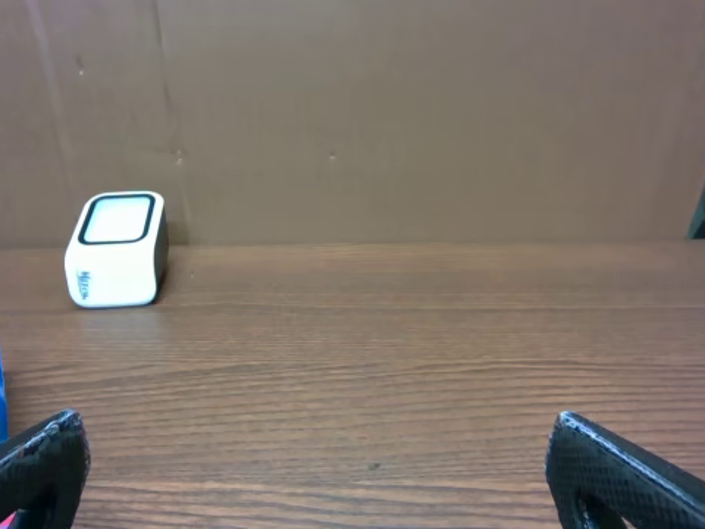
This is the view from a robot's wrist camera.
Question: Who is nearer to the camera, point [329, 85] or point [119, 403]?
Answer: Should be point [119, 403].

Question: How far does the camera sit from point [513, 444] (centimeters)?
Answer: Point [513, 444] sits about 33.4 centimeters away.

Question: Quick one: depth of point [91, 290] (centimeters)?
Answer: I'd say 46.7 centimeters.

